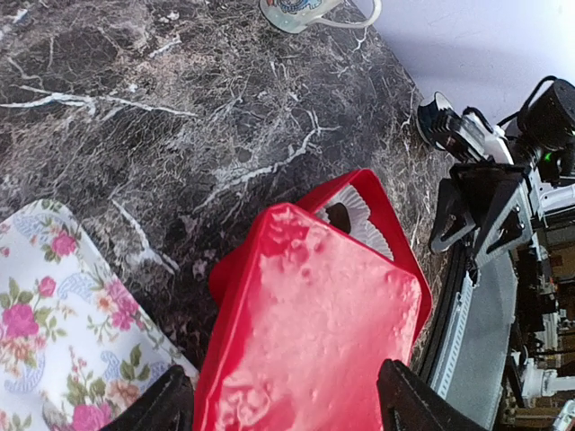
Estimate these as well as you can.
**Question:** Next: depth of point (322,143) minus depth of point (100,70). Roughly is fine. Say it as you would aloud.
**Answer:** fourteen centimetres

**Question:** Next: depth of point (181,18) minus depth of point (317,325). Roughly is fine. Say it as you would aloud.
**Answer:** seven centimetres

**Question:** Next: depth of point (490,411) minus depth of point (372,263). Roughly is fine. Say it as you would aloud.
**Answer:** thirty-one centimetres

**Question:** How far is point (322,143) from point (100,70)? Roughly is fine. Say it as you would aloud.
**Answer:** twenty-five centimetres

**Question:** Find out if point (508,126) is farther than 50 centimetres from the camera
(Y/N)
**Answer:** N

